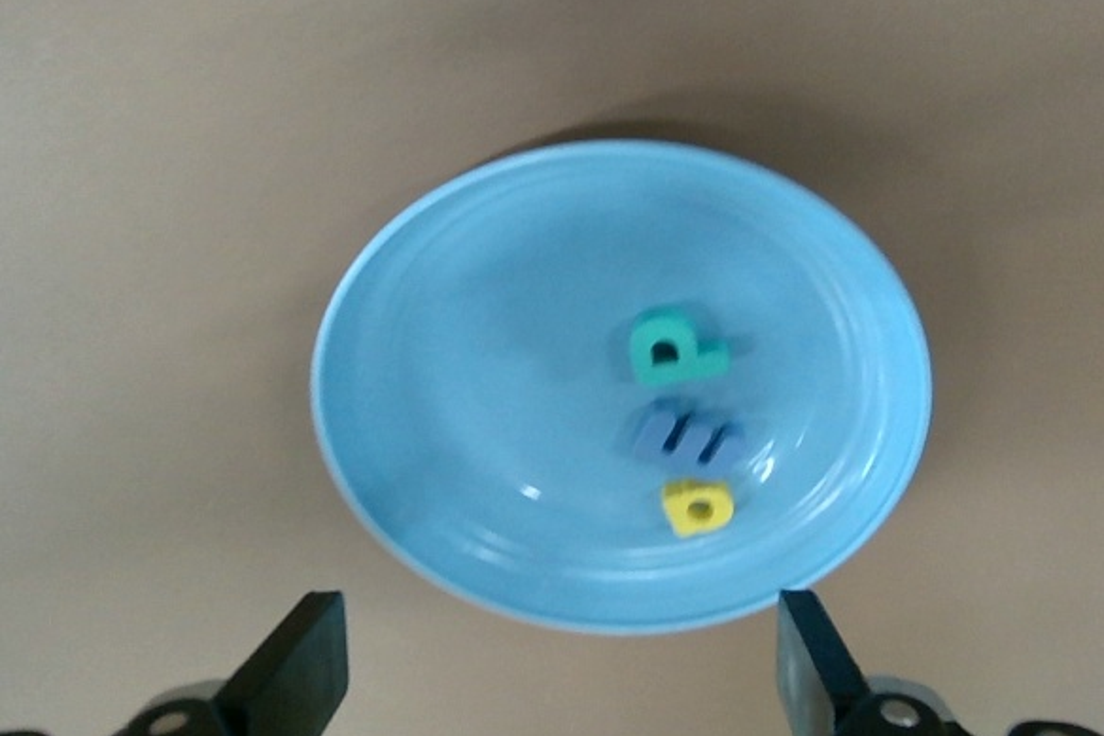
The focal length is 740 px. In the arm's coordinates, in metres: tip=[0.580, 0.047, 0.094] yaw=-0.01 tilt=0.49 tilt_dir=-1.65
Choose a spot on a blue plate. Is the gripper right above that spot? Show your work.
Blue plate: at (380, 438)
Spot straight below the gripper: (588, 361)
Error right in the image ≈ -0.072 m
Error up in the image ≈ -0.026 m
Image right, in the arm's axes = (cos(yaw), sin(yaw)) = (cos(-0.01), sin(-0.01)) = (1.000, -0.010)
Image up, in the arm's axes = (-sin(yaw), cos(yaw)) = (0.010, 1.000)
Move = error right × image right + error up × image up = -0.072 × (1.000, -0.010) + (-0.026) × (0.010, 1.000) = (-0.072, -0.025) m
Goal = tip + move = (0.580, 0.047) + (-0.072, -0.025) = (0.508, 0.022) m
Distance to move = √((-0.072)² + (-0.025)²) = 0.076 m
Lined up (within 0.02 m)? 0.076 ≥ 0.02, so no
